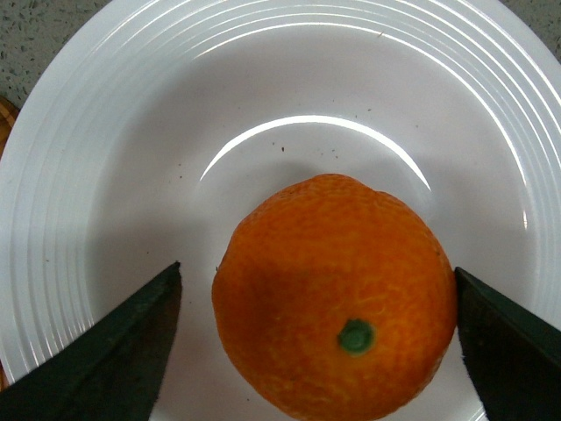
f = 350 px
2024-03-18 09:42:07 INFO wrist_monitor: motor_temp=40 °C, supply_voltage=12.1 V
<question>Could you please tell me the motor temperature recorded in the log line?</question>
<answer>The recorded motor temperature is 40 °C.</answer>
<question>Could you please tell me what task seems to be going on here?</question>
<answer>The gripper seems to be picking up an orange fruit from a white dish or placing it there.</answer>
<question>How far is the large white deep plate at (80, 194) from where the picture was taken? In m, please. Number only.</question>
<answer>0.114</answer>
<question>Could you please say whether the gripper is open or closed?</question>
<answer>Open, around the fruit</answer>
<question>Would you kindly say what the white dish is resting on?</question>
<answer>A grey speckled surface</answer>
